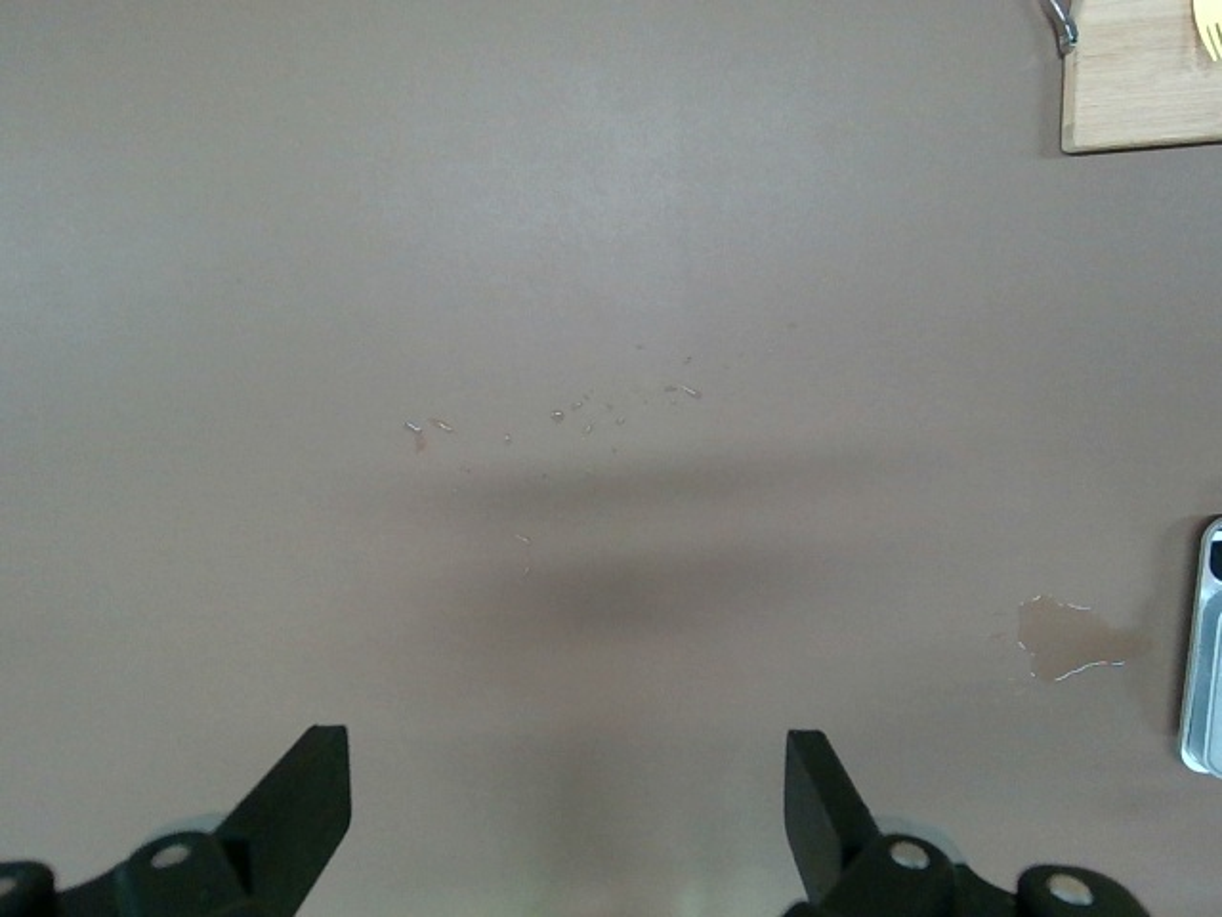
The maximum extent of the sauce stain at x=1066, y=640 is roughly 87 mm.
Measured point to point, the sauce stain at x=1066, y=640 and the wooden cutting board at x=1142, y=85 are 387 mm apart.
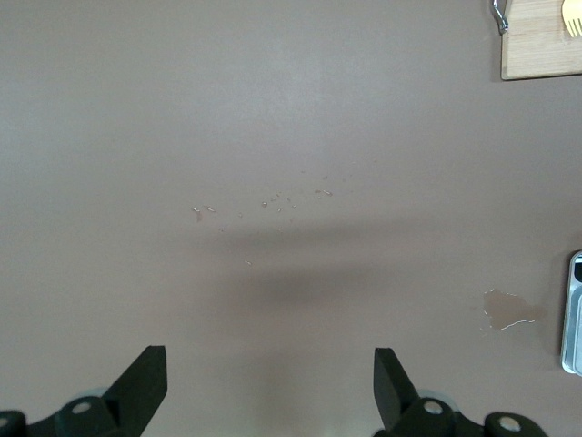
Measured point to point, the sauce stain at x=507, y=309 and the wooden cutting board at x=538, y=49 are 384 mm apart.
